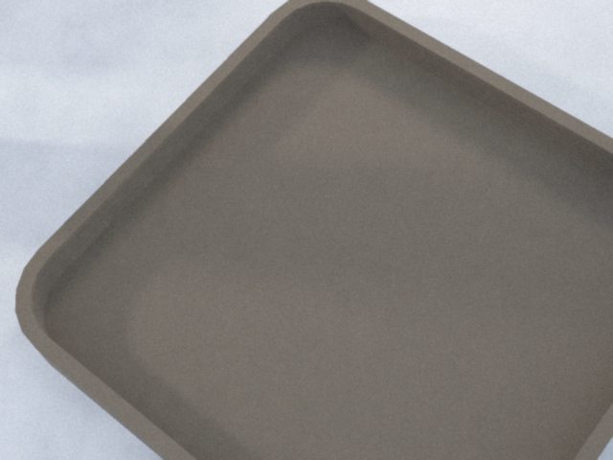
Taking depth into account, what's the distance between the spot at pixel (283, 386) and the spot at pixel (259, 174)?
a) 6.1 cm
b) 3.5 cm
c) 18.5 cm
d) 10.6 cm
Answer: d
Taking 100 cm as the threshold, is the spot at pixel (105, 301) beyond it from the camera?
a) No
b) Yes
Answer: a
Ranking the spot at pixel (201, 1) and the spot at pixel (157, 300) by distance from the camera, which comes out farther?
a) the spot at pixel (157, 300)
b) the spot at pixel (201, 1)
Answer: b
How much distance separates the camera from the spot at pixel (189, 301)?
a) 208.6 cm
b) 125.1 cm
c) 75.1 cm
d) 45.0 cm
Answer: d
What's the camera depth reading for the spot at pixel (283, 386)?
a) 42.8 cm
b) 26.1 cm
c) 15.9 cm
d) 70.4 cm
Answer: a
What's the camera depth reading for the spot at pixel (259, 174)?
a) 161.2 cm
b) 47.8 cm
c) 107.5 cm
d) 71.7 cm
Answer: b
